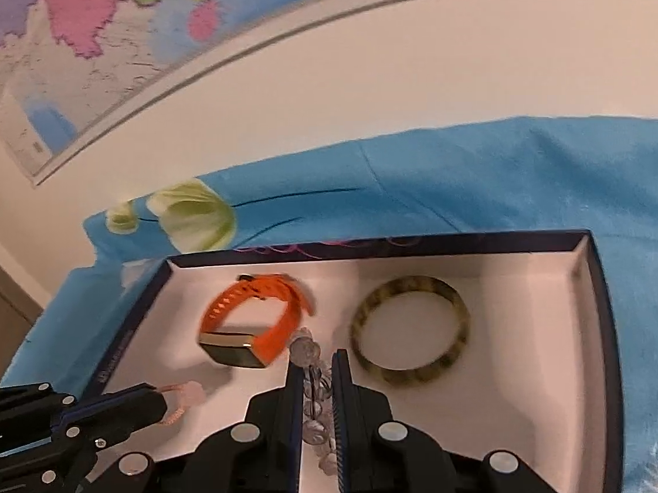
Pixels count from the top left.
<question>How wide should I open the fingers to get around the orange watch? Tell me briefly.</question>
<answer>Probably around 6.8 cm.</answer>
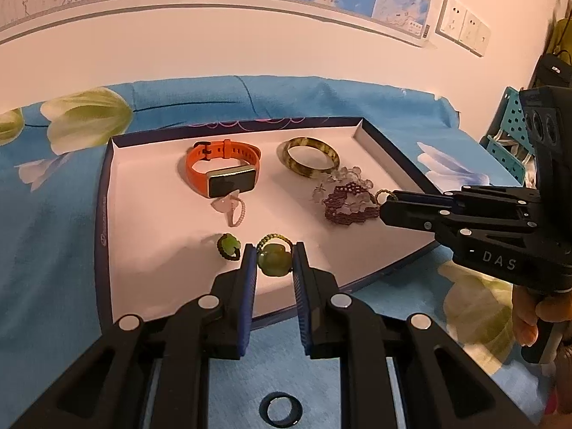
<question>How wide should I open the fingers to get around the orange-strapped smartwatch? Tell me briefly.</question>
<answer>Probably around 6.1 cm.</answer>
